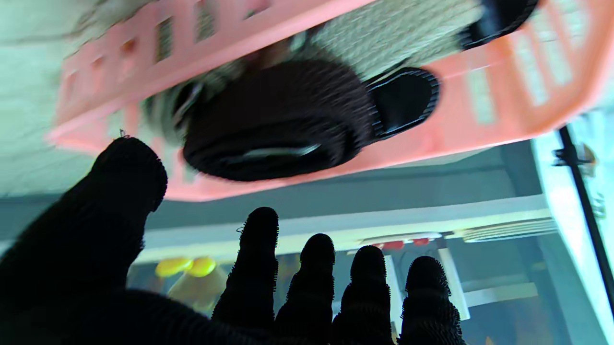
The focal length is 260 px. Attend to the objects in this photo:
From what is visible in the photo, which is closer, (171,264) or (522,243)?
(171,264)

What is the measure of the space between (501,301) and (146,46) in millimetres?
657

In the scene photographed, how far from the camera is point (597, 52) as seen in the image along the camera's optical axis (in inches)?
3.82

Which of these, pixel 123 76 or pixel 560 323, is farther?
pixel 560 323

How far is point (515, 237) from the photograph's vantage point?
1.759 ft

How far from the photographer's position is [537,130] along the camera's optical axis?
14.7 centimetres

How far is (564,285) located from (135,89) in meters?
0.752

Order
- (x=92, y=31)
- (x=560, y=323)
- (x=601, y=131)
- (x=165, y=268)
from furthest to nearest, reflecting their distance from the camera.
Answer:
(x=601, y=131) → (x=560, y=323) → (x=165, y=268) → (x=92, y=31)

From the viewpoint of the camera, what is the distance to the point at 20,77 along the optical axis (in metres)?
0.171

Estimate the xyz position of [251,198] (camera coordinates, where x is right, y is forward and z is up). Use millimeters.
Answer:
(-92, 497, -32)

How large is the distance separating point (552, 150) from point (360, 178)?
1.267 feet

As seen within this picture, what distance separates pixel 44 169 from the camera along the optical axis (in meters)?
0.346

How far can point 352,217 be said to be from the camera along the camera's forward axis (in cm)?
50.6

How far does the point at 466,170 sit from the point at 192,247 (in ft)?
1.895

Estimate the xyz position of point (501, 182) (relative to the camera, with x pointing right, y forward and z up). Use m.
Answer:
(0.439, 0.567, -0.002)

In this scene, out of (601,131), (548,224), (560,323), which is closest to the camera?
(560,323)

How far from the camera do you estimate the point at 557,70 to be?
12.6 cm

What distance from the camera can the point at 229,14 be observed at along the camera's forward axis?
0.103m

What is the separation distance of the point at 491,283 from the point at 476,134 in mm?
482

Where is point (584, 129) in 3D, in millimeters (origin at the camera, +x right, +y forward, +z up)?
(1164, 1054, 213)

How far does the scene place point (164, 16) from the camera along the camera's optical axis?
12.1 centimetres

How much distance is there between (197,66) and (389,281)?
1.591 feet

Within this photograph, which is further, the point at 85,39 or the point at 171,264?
the point at 171,264
